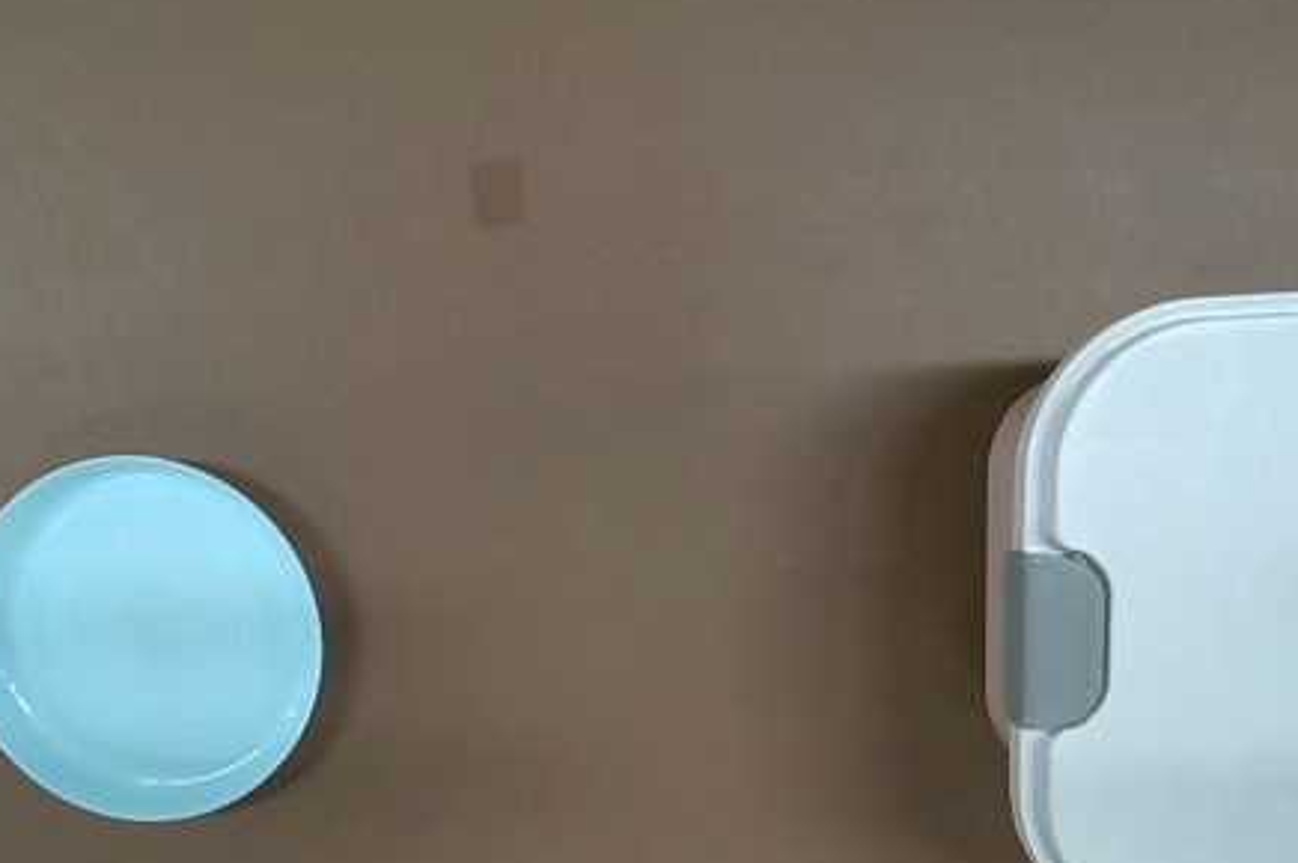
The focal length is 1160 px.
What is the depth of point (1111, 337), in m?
0.40
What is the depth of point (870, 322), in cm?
54.7
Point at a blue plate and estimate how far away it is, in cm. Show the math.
Pixel: (141, 623)
Endpoints: (138, 456), (138, 819)
Span in pixels = 819 - 456 = 363 px
Actual span ~ 18.5 cm
Depth = focal length * actual span / span in pixels = 1160 * 18.5 / 363 = 59.1 cm
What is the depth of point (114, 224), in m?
0.56
